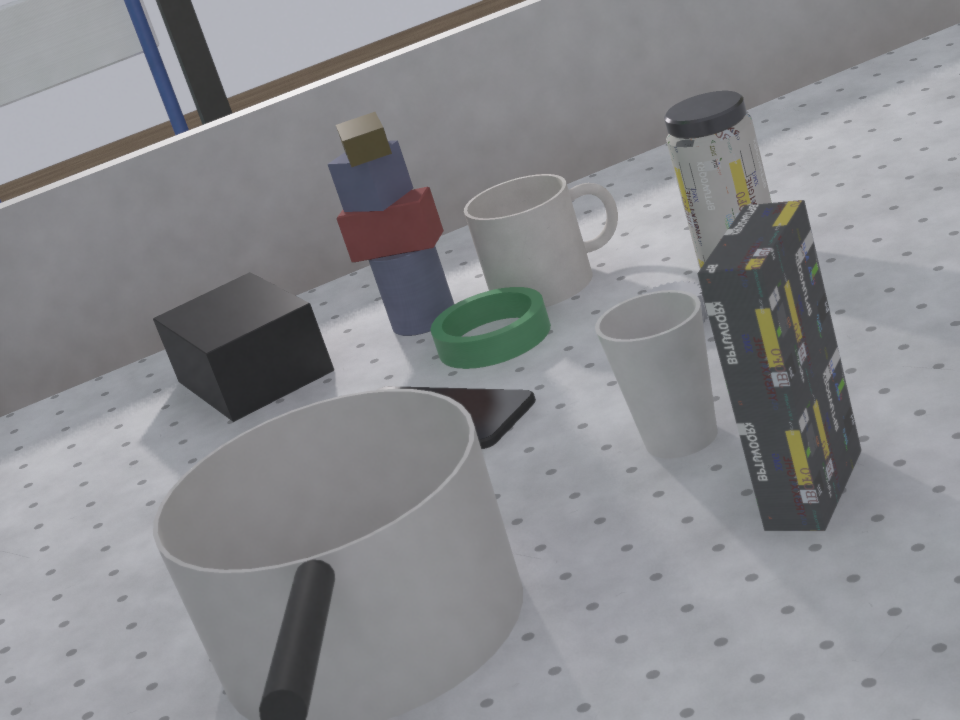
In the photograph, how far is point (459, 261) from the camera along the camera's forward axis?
1.591 metres

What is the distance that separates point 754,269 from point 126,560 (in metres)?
0.541

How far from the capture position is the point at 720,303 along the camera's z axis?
3.197 ft

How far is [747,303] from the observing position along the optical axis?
967mm

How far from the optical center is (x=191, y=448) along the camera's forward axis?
139.3 centimetres

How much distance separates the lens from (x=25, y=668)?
115.4 centimetres

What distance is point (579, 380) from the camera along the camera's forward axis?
1299mm

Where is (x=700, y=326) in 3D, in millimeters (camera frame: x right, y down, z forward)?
(143, -22, 1124)

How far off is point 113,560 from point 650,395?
0.418 m

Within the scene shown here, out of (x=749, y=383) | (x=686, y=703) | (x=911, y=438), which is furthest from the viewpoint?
(x=911, y=438)

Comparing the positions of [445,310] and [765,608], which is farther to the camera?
[445,310]

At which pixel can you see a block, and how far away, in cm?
[363,139], 139.2 cm

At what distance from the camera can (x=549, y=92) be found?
174.7 cm

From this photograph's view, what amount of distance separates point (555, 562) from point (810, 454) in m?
0.178

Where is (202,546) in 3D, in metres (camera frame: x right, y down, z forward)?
(-0.174, 0.117, 1.080)

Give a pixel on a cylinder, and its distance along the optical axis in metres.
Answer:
(412, 290), 1.448 metres

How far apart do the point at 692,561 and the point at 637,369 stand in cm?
14.4

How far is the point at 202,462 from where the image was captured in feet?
3.560

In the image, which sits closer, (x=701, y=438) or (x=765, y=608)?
(x=765, y=608)
